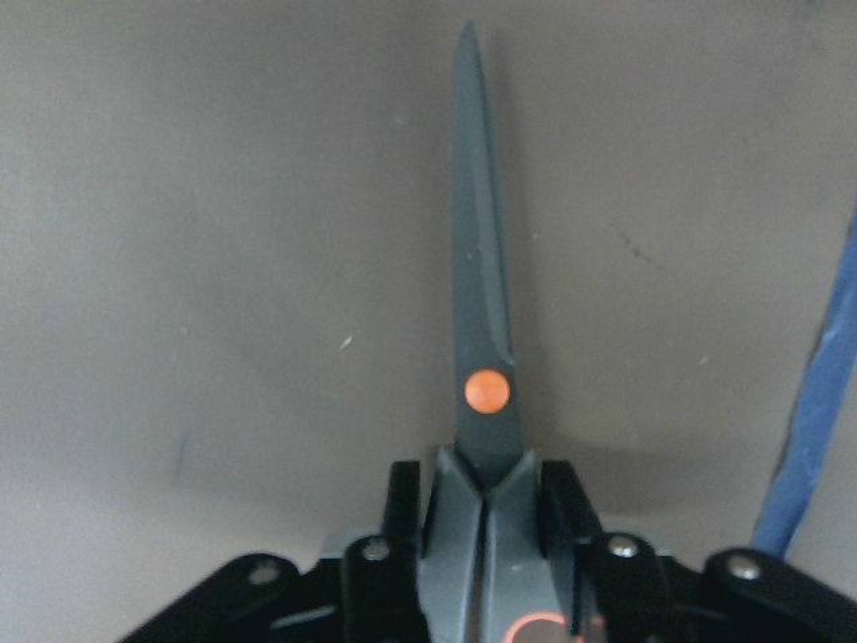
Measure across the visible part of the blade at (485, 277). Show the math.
Physical size: about 9.9 cm
Edges: (480, 59), (491, 486)
Size in the image = sqrt((491 - 480)^2 + (486 - 59)^2) = 427 px
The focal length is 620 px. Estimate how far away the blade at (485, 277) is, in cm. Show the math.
Distance from the camera = focal length * physical size / size in the image = 620 * 9.9 / 427 = 14.4 cm
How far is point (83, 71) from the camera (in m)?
0.153
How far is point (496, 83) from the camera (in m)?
0.148
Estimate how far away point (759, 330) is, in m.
0.152
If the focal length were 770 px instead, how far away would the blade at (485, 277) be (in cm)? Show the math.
Distance from the camera = focal length * physical size / size in the image = 770 * 9.9 / 427 = 17.9 cm
